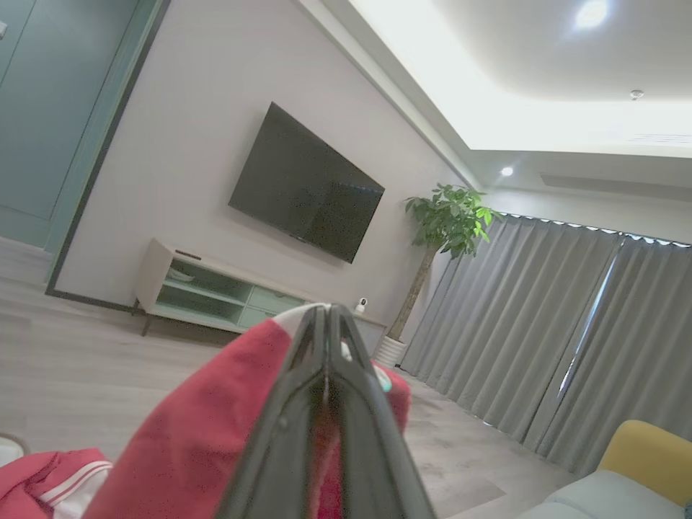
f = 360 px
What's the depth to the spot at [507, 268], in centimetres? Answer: approx. 382.0 centimetres
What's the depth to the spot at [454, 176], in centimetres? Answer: approx. 383.6 centimetres
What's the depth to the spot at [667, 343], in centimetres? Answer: approx. 278.2 centimetres
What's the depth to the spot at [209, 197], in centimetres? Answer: approx. 228.7 centimetres
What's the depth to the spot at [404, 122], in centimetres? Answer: approx. 319.5 centimetres
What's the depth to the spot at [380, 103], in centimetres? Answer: approx. 298.4 centimetres
